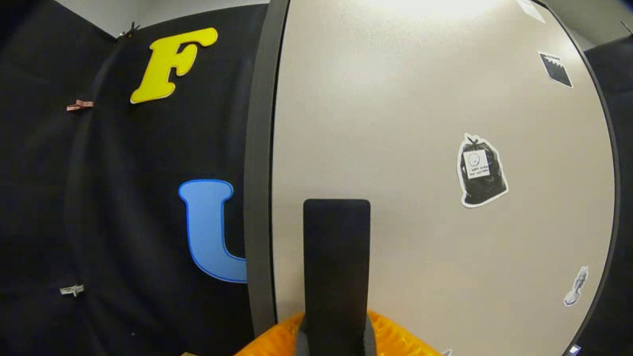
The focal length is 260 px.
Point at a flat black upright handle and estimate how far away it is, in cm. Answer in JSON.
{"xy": [336, 257], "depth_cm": 11.7}
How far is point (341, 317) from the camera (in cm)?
11.7
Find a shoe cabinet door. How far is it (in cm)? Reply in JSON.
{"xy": [428, 144], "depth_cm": 15.2}
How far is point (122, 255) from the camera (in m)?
0.557
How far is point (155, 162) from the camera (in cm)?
59.2
